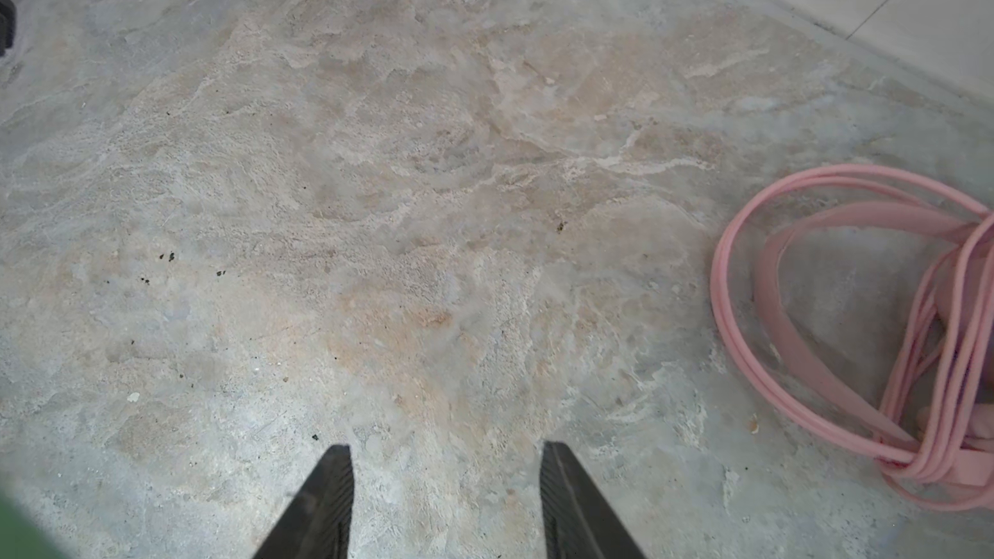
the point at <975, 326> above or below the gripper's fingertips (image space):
above
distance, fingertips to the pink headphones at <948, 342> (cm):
31.8
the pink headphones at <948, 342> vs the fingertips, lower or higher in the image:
higher
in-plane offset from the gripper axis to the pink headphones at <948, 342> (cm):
right: 28.4, down: 7.5
